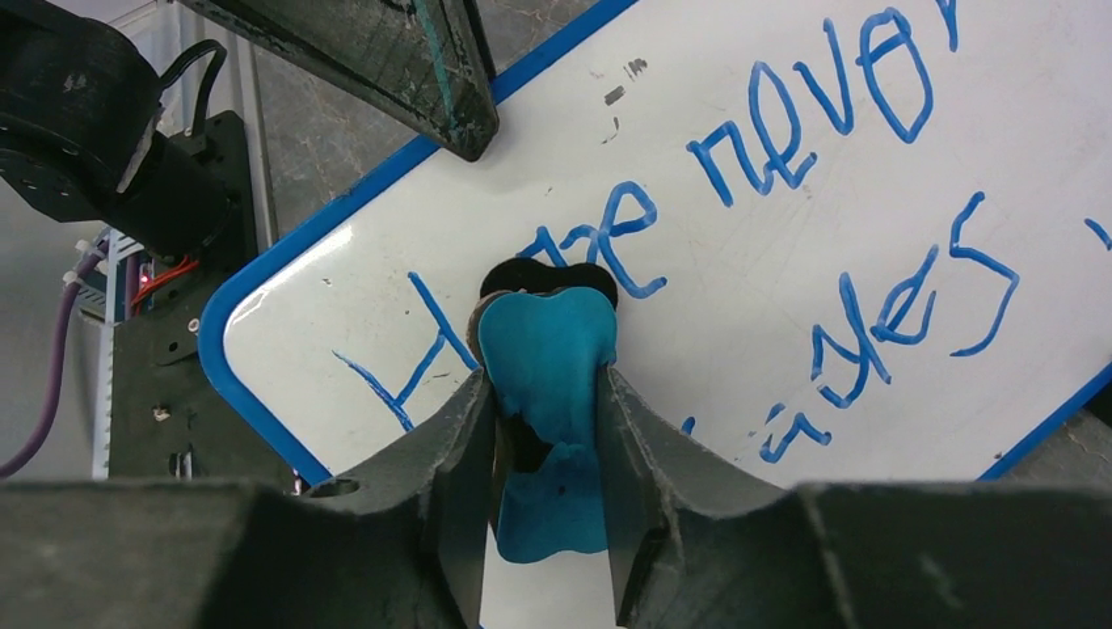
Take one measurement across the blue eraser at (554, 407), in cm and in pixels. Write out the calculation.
Physical span ≈ 6.2 cm
Endpoints: (544, 295), (567, 549)
Span in the image = √((567 - 544)² + (549 - 295)²) = 255 px
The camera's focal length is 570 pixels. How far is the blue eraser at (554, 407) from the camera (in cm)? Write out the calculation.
Depth = focal length · physical span / span in the image = 570 · 6.2 / 255 = 13.9 cm
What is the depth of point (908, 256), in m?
0.181
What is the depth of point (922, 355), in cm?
18.9
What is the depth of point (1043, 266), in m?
0.194
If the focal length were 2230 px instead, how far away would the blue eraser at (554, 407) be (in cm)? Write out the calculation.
Depth = focal length · physical span / span in the image = 2230 · 6.2 / 255 = 54.2 cm
